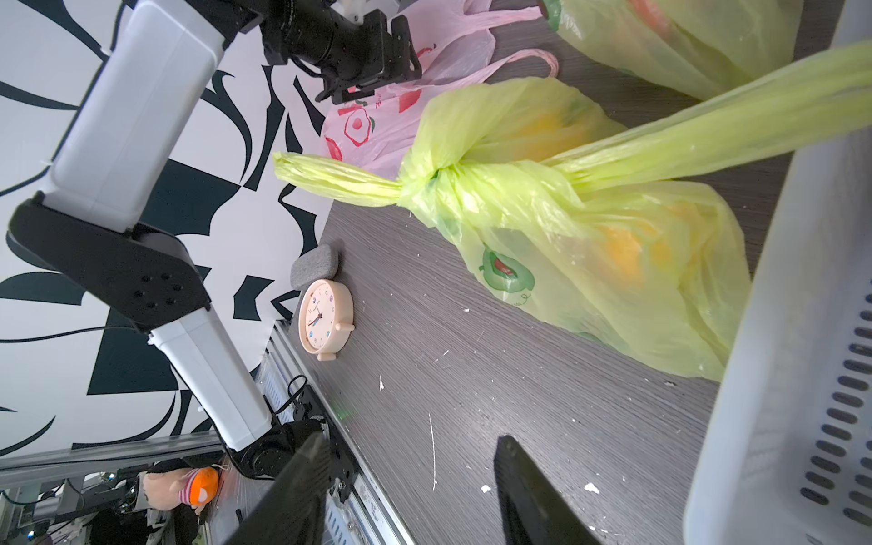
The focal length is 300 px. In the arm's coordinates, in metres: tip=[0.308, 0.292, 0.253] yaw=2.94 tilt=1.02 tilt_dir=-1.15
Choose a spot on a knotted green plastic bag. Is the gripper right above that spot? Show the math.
Knotted green plastic bag: pixel (589, 244)
Spot straight below the gripper: (612, 405)
Offset right in the picture ≈ 0.036 m, after correcting for the viewing angle (in raw pixels, the point is left of the landing spot)
Offset up in the picture ≈ 0.081 m
Picture right, in the arm's axes = (cos(yaw), sin(yaw)) = (cos(2.94), sin(2.94)) = (-0.980, 0.200)
Picture up, in the arm's axes = (-sin(yaw), cos(yaw)) = (-0.200, -0.980)
Move = offset right · picture right + offset up · picture up = 0.036 · (-0.980, 0.200) + 0.081 · (-0.200, -0.980) = (-0.051, -0.072) m
Target = tip + move = (0.308, 0.292) + (-0.051, -0.072) = (0.257, 0.220) m
Length of the move = √((-0.051)² + (-0.072)²) = 0.088 m
Lined up (within 0.02 m)? 0.088 ≥ 0.02, so no
